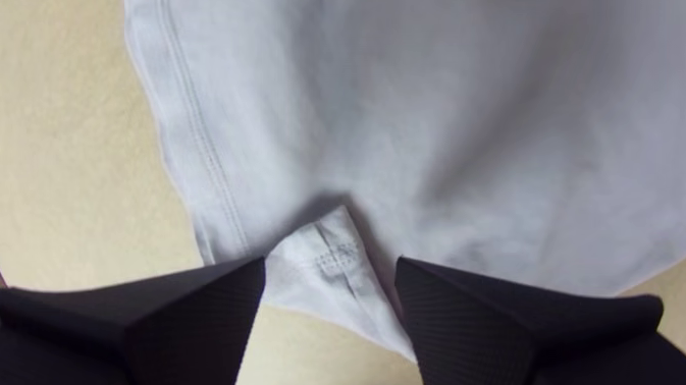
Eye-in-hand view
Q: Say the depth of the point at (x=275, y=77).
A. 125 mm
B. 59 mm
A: A. 125 mm
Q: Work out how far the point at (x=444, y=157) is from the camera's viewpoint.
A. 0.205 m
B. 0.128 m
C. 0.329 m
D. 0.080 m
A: B. 0.128 m
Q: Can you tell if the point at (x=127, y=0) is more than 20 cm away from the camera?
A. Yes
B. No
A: B. No
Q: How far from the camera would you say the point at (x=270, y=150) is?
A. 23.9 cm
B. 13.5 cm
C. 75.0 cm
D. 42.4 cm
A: B. 13.5 cm
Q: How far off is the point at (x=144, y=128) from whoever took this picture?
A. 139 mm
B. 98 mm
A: A. 139 mm
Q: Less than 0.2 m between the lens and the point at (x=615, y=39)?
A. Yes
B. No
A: A. Yes
